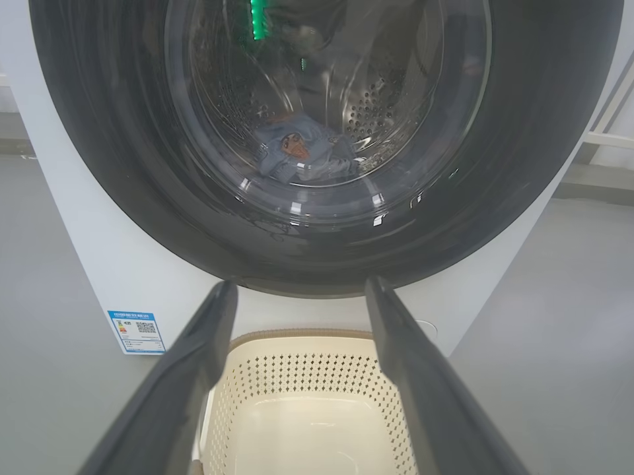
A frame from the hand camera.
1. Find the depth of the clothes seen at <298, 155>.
Roughly 429 mm.
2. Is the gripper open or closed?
The gripper is open, with a gap between its two fingers.
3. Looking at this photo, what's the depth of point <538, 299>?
Looks like 794 mm.
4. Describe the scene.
A white front-loading machine with a large dark-rimmed round door stands on a grey floor, with some bluish-grey fabric visible inside the drum. A cream-colored basket with small holes sits in front of it. Two blurry dark gripper fingers reach in from the bottom of the view.
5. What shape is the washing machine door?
Round
